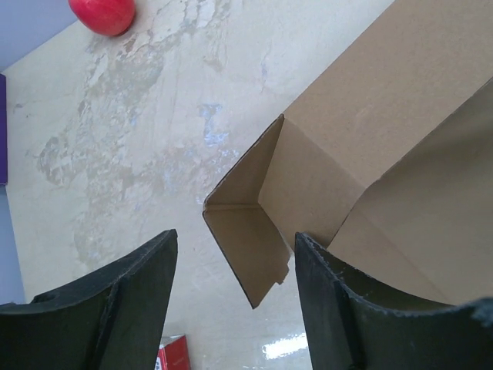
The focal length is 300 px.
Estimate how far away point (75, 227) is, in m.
0.411
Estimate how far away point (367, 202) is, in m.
0.306
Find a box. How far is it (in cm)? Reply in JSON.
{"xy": [375, 165], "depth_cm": 12.5}
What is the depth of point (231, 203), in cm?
17.3
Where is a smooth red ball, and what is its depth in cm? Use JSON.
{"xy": [106, 17], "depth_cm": 38.5}
